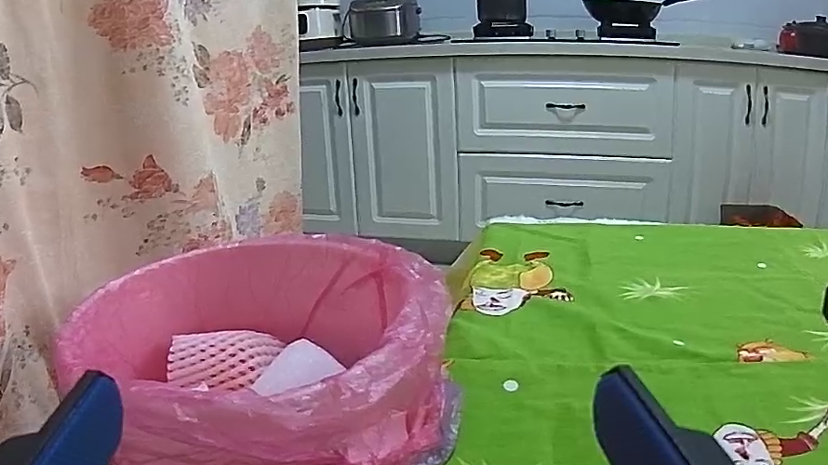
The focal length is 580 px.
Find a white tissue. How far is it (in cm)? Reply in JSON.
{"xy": [301, 365], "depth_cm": 36.5}
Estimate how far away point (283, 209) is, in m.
0.803
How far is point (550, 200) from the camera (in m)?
1.861
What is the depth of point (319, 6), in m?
2.118
